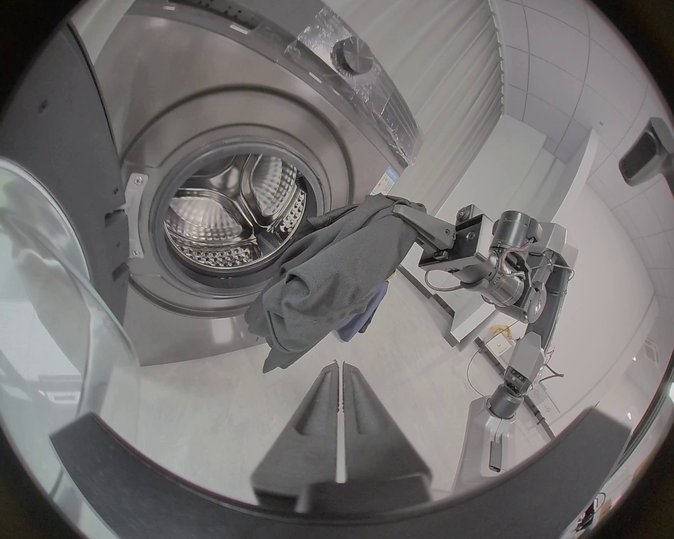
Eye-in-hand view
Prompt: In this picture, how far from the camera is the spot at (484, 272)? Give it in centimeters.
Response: 17.5 centimeters.

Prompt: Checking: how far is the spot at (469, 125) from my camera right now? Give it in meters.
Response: It's 1.226 meters away.

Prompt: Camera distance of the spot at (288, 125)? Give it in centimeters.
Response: About 21.1 centimeters from the camera.

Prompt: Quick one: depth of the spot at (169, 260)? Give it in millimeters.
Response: It's roughly 234 millimeters from the lens.

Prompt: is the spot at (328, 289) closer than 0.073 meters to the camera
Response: no

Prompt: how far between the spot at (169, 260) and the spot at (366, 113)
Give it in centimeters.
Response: Somewhere around 40.1 centimeters.

